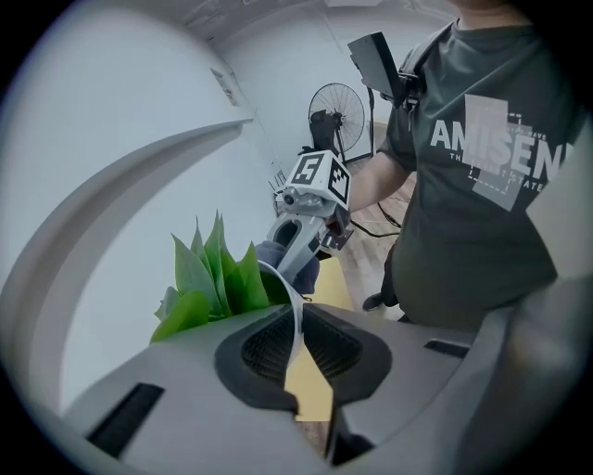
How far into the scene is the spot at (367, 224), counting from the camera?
153.3 cm
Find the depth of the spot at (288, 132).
213.1 cm
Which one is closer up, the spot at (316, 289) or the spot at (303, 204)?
The spot at (303, 204)
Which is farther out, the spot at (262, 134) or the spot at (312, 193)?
The spot at (262, 134)
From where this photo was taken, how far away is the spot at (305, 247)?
18.2 cm
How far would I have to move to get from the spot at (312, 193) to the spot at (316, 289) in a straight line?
46.4 cm
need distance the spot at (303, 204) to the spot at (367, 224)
156.4 cm
